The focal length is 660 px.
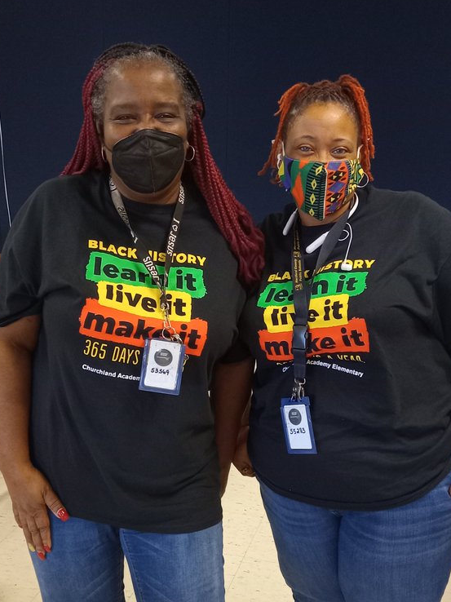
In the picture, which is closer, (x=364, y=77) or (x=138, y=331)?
(x=138, y=331)

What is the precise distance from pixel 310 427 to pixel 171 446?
9.7 inches

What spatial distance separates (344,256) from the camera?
45.8 inches

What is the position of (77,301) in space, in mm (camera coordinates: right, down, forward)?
(-245, 2, 1101)

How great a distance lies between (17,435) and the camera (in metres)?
1.20

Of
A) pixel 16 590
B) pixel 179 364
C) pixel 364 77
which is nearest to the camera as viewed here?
pixel 179 364

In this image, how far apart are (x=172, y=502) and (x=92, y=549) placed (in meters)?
0.20

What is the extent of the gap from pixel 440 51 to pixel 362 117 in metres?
5.10

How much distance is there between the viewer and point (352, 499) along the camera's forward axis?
1.13m

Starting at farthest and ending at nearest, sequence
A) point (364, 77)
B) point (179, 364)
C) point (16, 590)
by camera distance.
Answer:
point (364, 77) → point (16, 590) → point (179, 364)

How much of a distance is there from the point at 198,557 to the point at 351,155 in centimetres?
79

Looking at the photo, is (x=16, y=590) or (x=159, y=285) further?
(x=16, y=590)

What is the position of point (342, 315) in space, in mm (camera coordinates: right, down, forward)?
(201, 25, 1123)

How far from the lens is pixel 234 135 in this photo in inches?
254

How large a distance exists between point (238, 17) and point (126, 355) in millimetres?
5791

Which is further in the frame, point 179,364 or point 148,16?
point 148,16

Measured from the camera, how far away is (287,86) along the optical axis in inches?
243

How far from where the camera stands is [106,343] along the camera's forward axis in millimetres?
1103

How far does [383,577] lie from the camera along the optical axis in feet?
3.75

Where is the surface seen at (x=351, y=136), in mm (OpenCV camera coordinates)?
(233, -300, 1230)

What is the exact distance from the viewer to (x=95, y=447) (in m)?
1.12

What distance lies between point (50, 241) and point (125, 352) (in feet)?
0.74

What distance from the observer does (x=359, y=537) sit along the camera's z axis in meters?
1.16
